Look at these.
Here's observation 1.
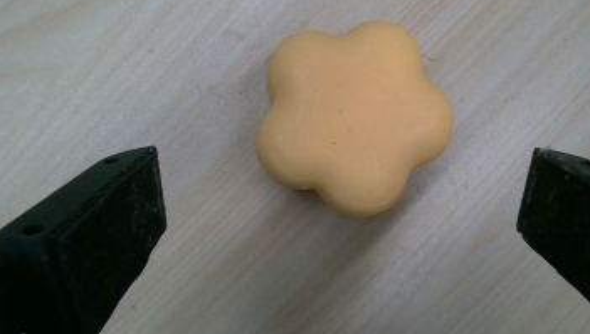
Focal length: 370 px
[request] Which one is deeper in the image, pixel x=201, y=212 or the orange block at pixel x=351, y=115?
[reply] Pixel x=201, y=212
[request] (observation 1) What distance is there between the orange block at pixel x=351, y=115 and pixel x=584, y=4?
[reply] 12.6 cm
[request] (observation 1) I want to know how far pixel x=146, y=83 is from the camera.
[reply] 14.6 cm
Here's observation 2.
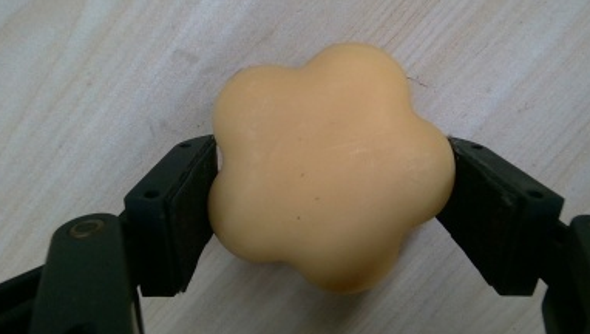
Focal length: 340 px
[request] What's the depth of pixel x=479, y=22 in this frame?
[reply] 11.0 cm
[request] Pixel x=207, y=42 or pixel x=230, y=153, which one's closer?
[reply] Pixel x=230, y=153
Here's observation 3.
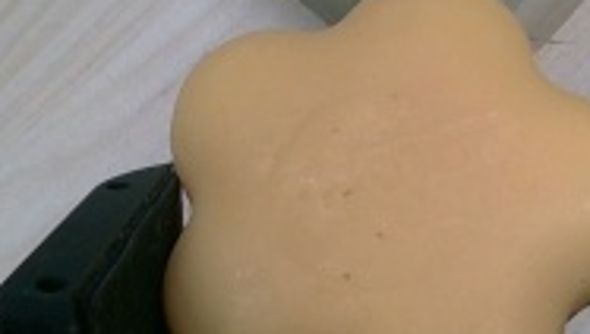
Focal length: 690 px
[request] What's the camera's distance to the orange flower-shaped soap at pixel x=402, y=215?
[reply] 7.8 cm
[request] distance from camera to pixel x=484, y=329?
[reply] 7.3 cm
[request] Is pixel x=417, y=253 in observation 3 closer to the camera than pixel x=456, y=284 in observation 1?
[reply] Yes
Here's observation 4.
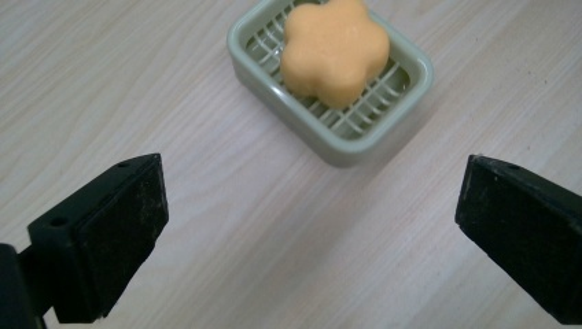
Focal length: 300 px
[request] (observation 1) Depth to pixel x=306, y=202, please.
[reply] 14.4 cm
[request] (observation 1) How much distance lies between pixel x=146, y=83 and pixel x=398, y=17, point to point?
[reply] 10.5 cm
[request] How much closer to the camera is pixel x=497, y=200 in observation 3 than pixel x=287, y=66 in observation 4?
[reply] 9.7 cm
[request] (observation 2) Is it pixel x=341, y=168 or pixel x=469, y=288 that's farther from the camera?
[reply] Pixel x=469, y=288
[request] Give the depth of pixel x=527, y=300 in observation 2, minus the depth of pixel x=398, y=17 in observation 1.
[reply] -3.2 cm
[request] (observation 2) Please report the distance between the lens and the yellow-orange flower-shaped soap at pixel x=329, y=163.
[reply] 7.5 cm
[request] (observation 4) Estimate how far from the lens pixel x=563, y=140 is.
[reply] 20.0 cm
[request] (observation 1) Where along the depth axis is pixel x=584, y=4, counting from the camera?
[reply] 14.8 cm
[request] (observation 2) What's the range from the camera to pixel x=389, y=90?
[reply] 7.8 cm
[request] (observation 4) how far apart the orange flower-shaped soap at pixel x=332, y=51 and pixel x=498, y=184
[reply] 12.2 cm
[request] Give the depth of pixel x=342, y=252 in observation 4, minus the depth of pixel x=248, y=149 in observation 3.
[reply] 10.6 cm
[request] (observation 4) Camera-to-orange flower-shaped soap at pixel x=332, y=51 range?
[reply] 17.1 cm
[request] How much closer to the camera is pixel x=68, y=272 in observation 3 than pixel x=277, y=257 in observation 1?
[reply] 7.0 cm
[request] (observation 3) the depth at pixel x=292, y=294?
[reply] 7.7 cm
